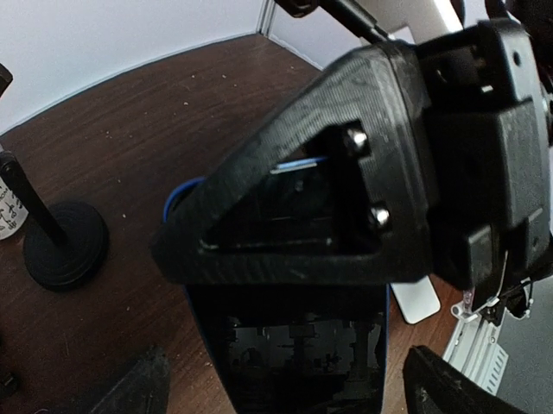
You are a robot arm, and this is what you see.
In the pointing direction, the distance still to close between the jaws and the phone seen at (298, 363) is 11 millimeters.
